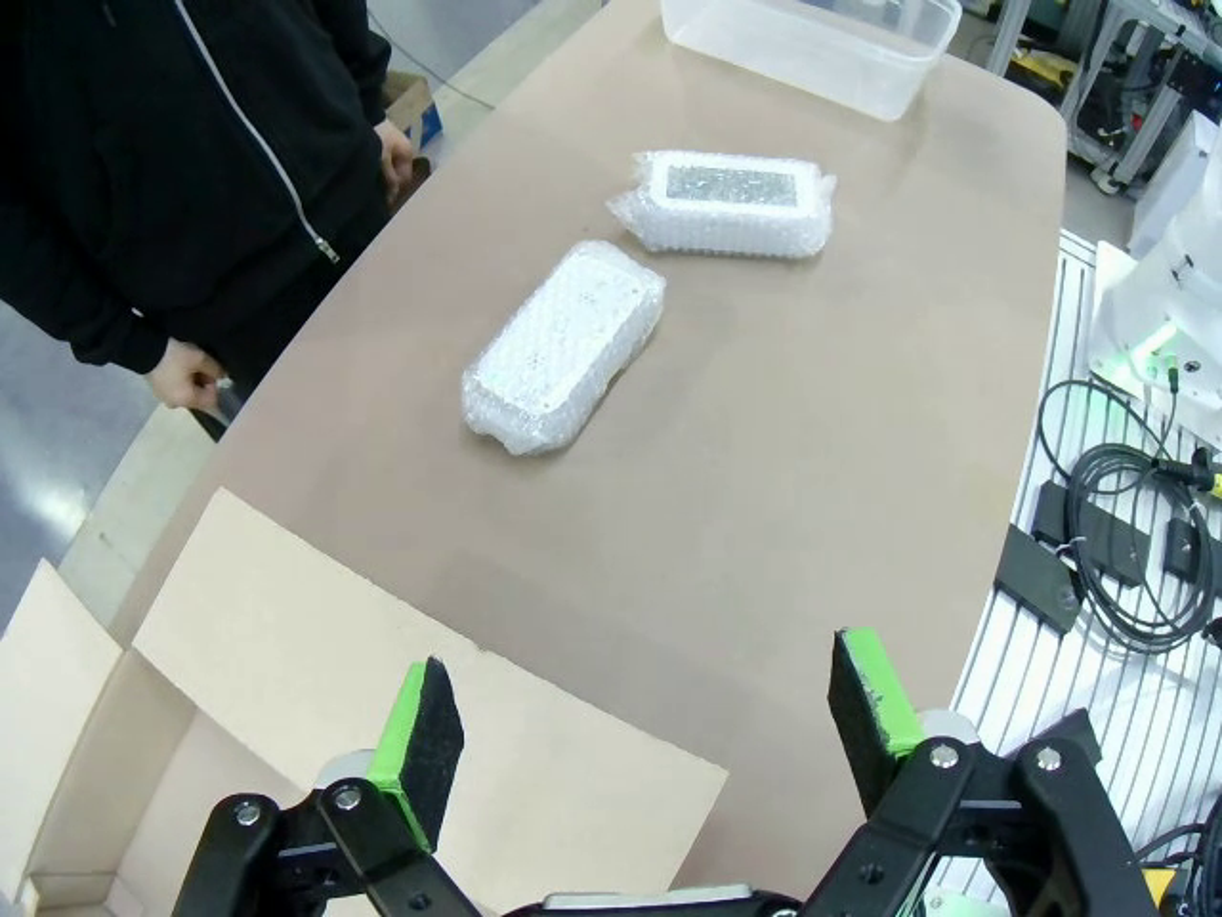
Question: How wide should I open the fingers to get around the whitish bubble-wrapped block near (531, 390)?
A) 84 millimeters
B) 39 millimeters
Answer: A) 84 millimeters

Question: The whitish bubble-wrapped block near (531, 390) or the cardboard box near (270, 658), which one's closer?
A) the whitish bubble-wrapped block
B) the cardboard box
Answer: B) the cardboard box

